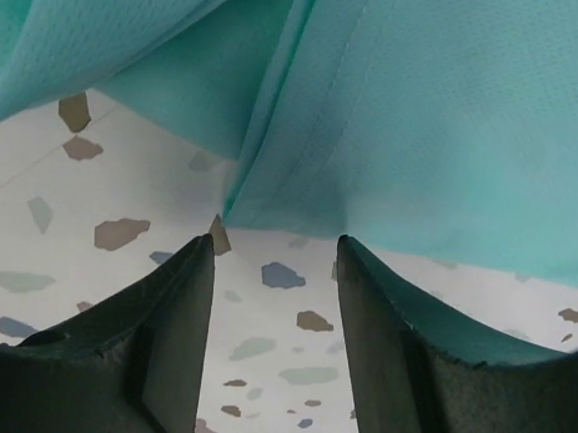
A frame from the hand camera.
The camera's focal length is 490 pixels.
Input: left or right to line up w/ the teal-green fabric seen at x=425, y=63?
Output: right
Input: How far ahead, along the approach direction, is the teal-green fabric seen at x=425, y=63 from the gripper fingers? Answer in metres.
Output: 0.029
